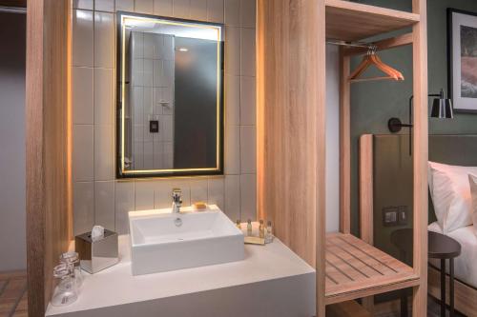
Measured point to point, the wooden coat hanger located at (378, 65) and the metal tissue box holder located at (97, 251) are 1.51 metres apart.
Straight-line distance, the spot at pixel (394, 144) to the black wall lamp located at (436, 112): 0.27 metres.
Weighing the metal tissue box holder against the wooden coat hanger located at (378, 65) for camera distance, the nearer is the metal tissue box holder.
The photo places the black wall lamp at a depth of 2.27 metres.
